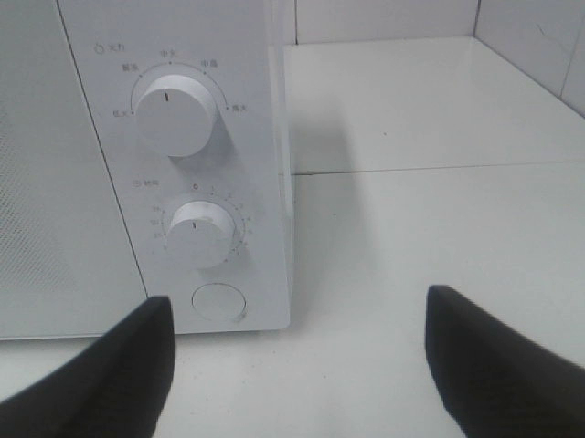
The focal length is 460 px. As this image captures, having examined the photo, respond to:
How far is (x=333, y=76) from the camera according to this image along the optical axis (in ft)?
2.866

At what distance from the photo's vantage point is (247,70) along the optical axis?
0.226 metres

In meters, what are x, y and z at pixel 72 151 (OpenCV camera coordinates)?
(-0.120, -0.027, 0.251)

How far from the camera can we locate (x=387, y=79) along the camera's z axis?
840 millimetres

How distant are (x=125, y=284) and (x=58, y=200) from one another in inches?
2.77

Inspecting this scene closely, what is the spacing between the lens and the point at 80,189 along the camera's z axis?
0.264 m

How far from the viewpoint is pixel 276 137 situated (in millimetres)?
252

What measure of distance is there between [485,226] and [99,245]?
35.0 centimetres

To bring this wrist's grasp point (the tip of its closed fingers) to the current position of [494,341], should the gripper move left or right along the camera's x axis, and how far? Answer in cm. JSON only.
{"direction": "right", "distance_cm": 3.3}

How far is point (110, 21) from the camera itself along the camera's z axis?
0.702 feet

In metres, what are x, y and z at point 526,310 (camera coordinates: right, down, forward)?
(0.179, 0.084, 0.355)

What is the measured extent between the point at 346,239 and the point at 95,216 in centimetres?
23.9

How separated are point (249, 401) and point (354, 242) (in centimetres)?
18.6

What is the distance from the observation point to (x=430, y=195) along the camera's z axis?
501 mm

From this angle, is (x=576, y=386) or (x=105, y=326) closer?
(x=576, y=386)

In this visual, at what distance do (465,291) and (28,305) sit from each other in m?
0.325

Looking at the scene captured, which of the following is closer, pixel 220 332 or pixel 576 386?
pixel 576 386

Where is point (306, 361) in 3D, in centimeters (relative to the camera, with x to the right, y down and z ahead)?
(1.0, 11.3, 32.3)

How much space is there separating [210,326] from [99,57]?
0.191 m

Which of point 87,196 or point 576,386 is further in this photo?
point 87,196

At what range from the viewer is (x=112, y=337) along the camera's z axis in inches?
3.72

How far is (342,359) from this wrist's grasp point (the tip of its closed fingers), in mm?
221

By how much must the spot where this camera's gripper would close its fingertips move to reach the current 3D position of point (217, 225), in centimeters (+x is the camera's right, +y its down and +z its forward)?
(-4.7, -2.5, 13.9)

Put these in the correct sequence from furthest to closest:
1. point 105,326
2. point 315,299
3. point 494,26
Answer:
1. point 494,26
2. point 315,299
3. point 105,326

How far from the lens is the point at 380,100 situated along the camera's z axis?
75.1cm

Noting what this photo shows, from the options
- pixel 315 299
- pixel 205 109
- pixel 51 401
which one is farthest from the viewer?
pixel 315 299

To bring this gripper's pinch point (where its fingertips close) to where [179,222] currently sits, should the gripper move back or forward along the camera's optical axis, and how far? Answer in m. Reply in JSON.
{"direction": "forward", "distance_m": 0.138}
